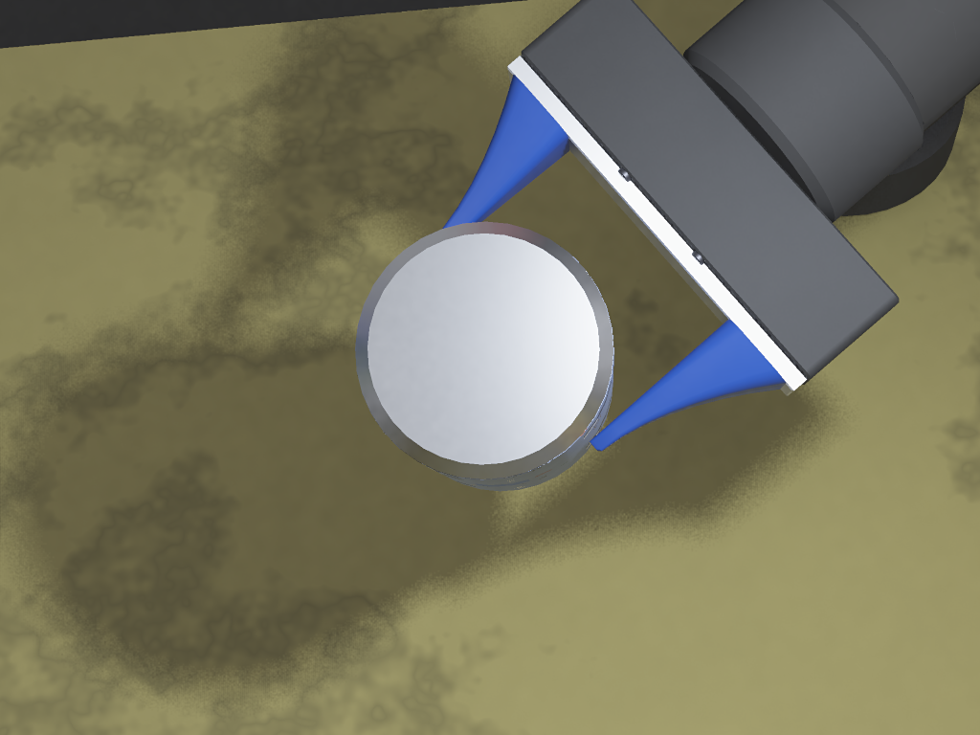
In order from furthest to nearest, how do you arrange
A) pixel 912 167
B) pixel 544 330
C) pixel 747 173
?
pixel 912 167
pixel 747 173
pixel 544 330

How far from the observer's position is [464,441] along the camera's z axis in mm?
612

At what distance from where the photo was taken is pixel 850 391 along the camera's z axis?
924mm

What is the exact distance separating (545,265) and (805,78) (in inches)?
3.83

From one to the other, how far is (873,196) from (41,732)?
42.2cm

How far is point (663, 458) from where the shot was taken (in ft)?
2.977

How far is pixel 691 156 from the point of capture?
657 millimetres

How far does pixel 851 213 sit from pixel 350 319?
0.228m

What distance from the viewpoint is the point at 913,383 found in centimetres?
92.6

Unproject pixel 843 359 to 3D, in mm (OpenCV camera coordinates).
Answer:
(152, -4, 932)

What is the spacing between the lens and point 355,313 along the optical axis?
946mm

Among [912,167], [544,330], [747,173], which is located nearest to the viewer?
[544,330]

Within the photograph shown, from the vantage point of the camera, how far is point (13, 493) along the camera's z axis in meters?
0.901

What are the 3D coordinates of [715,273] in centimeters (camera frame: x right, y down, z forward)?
(6.8, -2.9, 65.6)

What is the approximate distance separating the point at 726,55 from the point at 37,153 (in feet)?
1.460

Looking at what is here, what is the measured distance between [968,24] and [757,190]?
3.12 inches

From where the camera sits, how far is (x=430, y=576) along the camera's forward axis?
880mm

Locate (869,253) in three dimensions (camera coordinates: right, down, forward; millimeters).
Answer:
(169, -51, 961)

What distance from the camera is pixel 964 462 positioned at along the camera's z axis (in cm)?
90.5

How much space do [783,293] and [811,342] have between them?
0.055 ft

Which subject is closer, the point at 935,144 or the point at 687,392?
the point at 687,392
